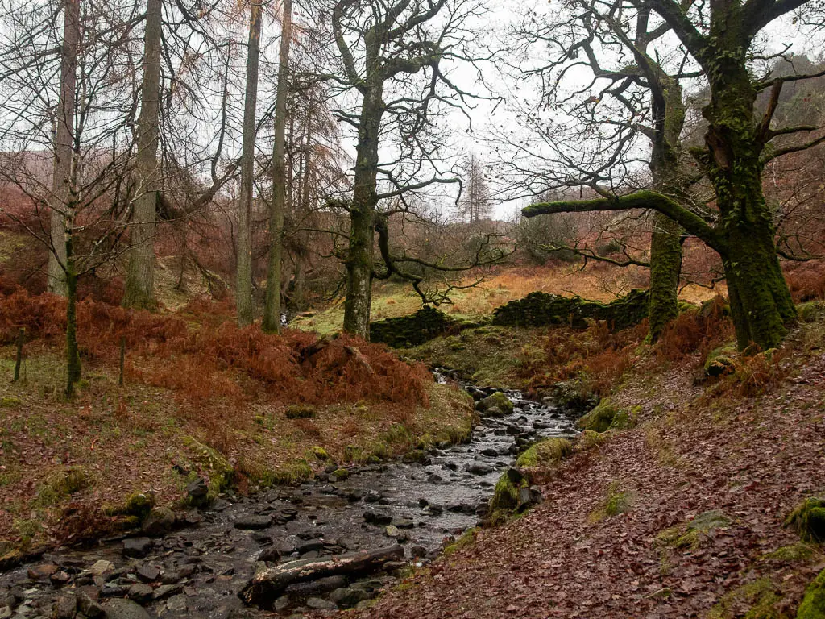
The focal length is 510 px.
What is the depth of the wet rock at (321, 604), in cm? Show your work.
Edges: (305, 605), (337, 606)
Actual size ≈ 26.9 cm
Apparent size = √((337 - 305)² + (606 - 605)²) = 32 px
Depth = focal length × actual size / apparent size = 510 × 26.9 / 32 = 428.7 cm
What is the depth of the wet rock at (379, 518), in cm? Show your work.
Edges: (362, 513), (390, 522)
Actual size ≈ 36.1 cm
Apparent size = √((390 - 362)² + (522 - 513)²) = 29 px
Depth = focal length × actual size / apparent size = 510 × 36.1 / 29 = 634.9 cm
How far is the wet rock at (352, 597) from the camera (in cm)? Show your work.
Edges: (329, 598), (370, 595)
Actual size ≈ 35.6 cm
Apparent size = √((370 - 329)² + (598 - 595)²) = 41 px
Depth = focal length × actual size / apparent size = 510 × 35.6 / 41 = 442.8 cm
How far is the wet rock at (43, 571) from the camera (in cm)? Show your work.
Edges: (28, 576), (58, 566)
Actual size ≈ 27.8 cm
Apparent size = √((58 - 28)² + (576 - 566)²) = 32 px
Depth = focal length × actual size / apparent size = 510 × 27.8 / 32 = 443.1 cm
